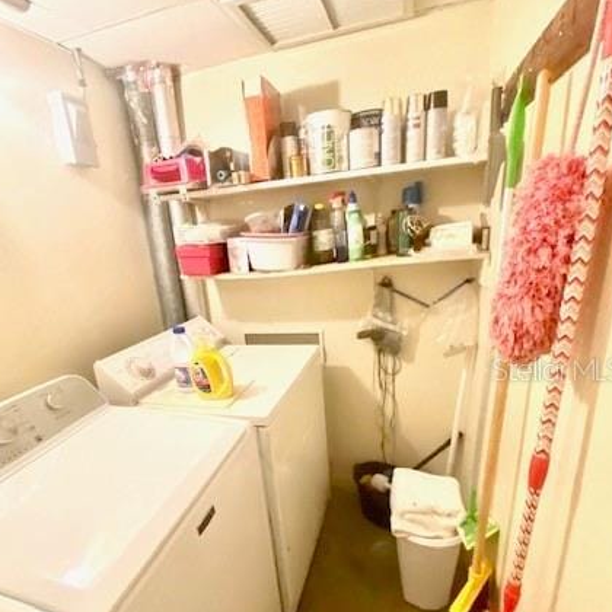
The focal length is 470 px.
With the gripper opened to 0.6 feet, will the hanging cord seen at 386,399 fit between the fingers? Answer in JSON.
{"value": true}
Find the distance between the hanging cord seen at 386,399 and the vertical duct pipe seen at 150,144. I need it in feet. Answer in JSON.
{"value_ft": 4.9}
